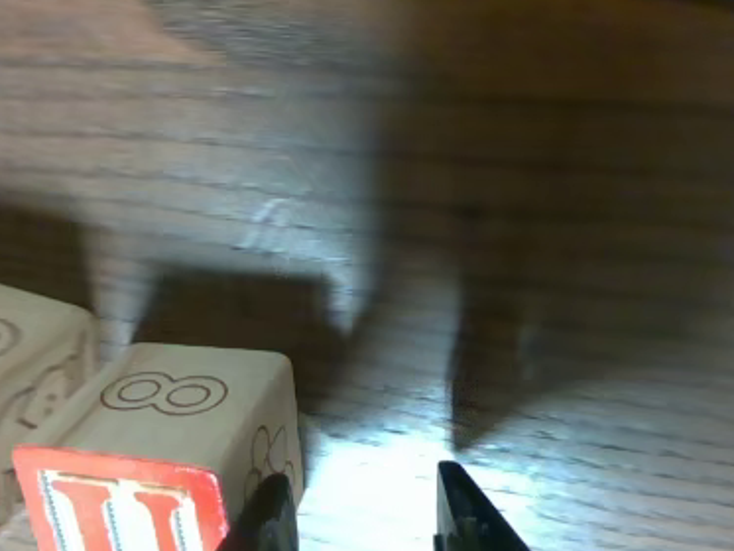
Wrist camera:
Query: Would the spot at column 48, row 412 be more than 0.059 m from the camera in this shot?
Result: Yes.
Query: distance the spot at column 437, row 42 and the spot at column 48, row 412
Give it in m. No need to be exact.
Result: 0.08 m.
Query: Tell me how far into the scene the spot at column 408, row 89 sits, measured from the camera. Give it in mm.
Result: 85 mm.
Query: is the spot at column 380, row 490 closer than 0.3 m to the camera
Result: Yes.
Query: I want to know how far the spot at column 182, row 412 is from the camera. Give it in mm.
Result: 88 mm.
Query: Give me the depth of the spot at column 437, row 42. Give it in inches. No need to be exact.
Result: 3 in.
